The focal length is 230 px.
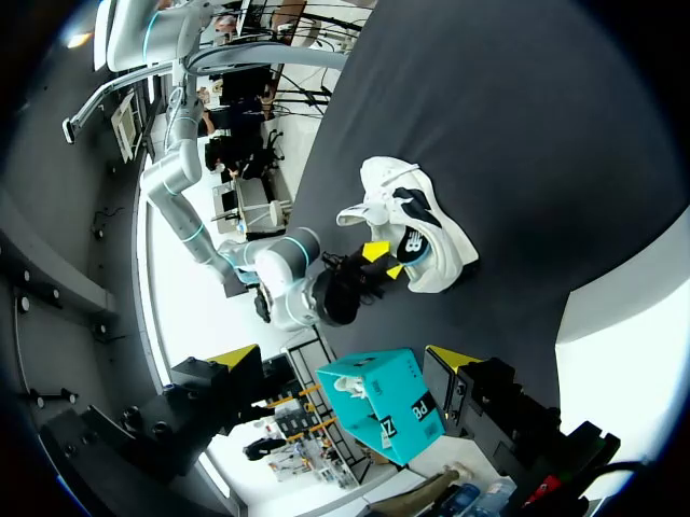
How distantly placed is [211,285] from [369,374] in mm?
3264

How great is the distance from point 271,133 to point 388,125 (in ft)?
11.506

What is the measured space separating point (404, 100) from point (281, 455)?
386.4cm

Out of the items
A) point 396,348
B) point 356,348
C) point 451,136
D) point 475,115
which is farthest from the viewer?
point 356,348

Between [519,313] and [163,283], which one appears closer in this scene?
[519,313]

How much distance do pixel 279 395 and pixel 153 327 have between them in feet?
6.604

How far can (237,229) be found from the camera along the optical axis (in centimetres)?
323.4

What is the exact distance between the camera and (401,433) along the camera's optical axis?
41.5 centimetres

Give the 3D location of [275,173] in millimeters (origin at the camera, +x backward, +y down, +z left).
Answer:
(-3571, -1544, 1158)

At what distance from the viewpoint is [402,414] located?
17.27 inches

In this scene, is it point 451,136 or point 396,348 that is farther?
point 396,348

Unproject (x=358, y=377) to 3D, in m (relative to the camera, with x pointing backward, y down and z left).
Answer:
(-0.463, 0.253, -0.034)

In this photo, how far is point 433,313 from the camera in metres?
0.433

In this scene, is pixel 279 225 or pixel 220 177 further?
pixel 220 177

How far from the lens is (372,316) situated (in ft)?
2.110

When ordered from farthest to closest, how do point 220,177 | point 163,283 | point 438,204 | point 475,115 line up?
1. point 220,177
2. point 163,283
3. point 438,204
4. point 475,115

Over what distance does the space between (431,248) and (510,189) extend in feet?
0.492

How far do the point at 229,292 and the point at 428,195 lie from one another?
129.93 inches

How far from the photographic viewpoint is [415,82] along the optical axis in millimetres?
299

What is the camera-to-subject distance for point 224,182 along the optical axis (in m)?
3.403

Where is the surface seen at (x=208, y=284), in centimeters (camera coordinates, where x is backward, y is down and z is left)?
(-299.6, 31.5, 202.3)

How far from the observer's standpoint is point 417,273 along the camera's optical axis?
337 millimetres

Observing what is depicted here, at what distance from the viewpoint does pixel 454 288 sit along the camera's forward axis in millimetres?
374
